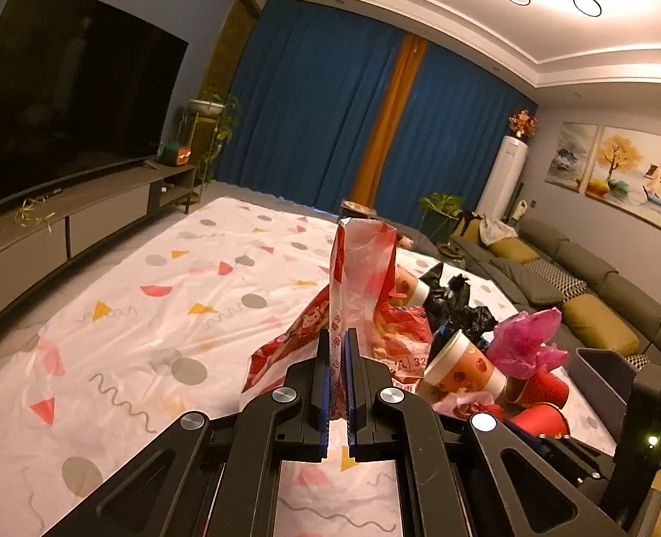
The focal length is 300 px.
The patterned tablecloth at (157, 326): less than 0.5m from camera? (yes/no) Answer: Yes
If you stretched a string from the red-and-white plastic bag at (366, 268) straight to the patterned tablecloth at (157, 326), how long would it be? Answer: 0.228m
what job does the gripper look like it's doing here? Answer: clearing up trash
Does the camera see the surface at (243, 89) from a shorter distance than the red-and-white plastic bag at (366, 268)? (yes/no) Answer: No
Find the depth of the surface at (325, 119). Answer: 2.937m
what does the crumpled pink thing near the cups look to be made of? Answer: thin plastic film
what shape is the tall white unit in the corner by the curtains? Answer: It's a tall upright cylinder.
